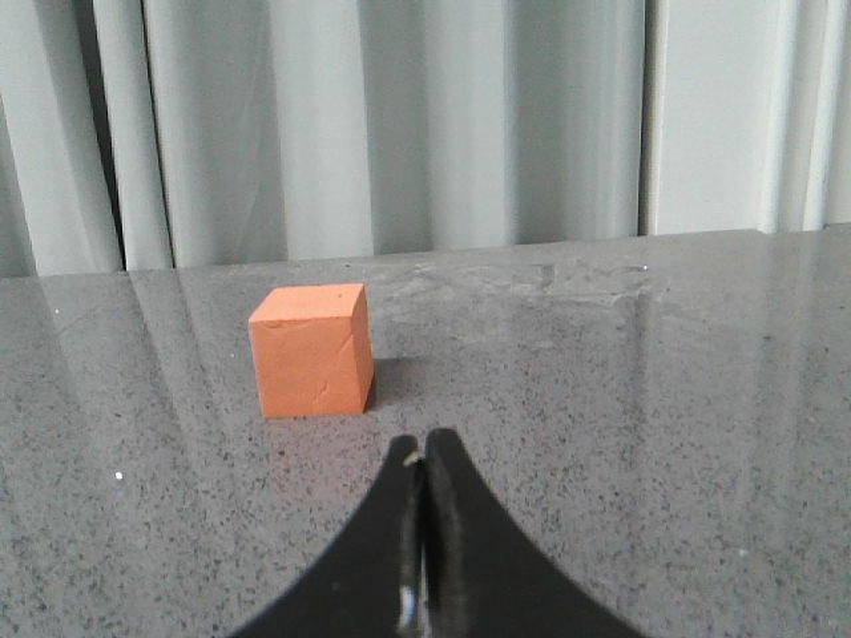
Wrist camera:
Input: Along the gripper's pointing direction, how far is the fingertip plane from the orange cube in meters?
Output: 0.245 m or so.
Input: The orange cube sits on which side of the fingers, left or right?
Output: For the orange cube, it's left.
